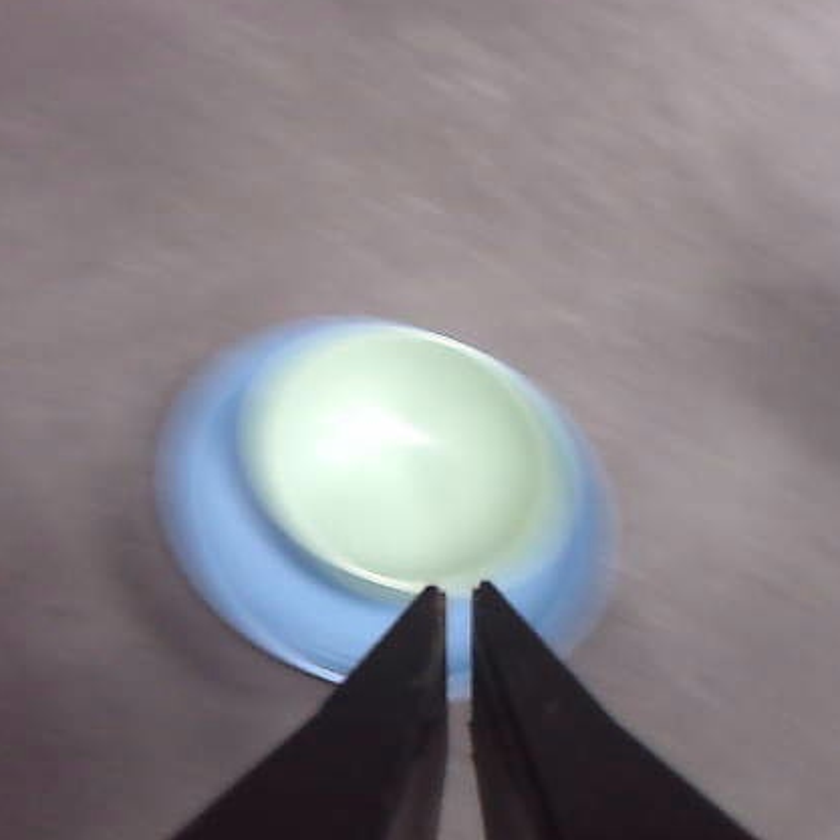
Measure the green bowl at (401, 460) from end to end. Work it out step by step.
Actual size: about 13.7 cm
Endpoints: (276, 525), (532, 397)
Size in the image = sqrt((532 - 276)^2 + (525 - 397)^2) = 286 px
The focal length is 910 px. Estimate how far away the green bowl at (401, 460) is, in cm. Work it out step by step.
Distance from the camera = focal length * actual size / size in the image = 910 * 13.7 / 286 = 43.6 cm
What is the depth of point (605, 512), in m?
0.475
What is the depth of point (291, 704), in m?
0.379
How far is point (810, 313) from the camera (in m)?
0.621
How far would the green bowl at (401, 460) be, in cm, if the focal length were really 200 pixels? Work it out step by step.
Distance from the camera = focal length * actual size / size in the image = 200 * 13.7 / 286 = 9.6 cm
